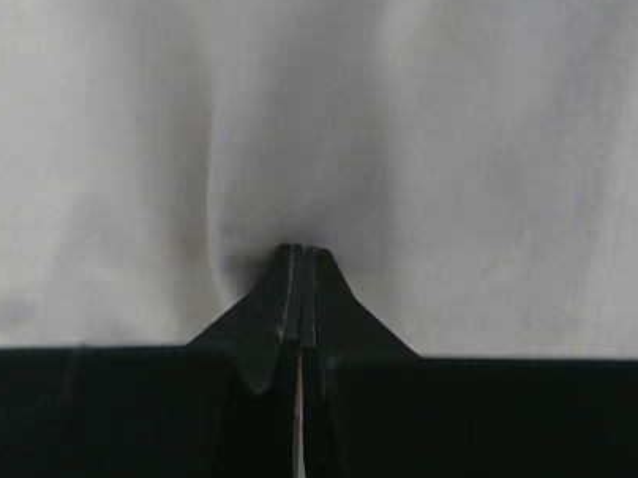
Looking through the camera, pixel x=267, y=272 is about 4.9 inches away.
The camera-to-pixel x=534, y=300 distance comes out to 5.7 inches.
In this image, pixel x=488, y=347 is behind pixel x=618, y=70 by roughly 1.2 inches.
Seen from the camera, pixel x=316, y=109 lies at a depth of 5.1 inches.
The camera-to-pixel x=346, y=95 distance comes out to 5.0 inches.
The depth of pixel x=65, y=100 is 5.1 inches.
